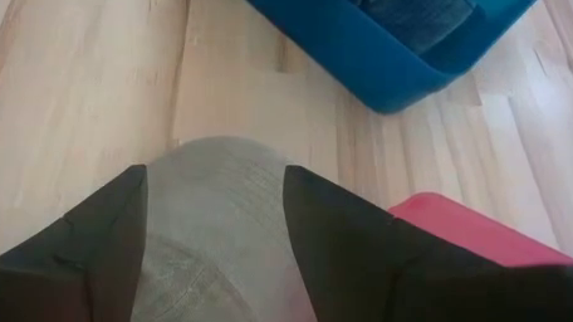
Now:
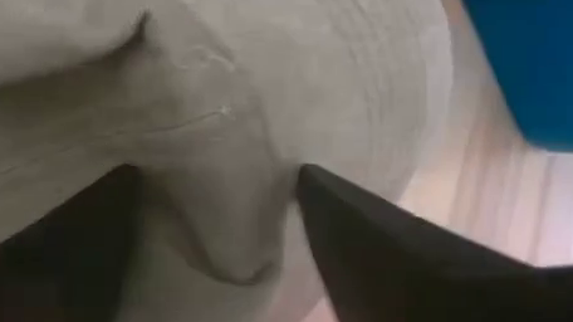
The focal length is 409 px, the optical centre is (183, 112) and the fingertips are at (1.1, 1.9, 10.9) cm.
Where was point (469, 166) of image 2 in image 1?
[342, 135]
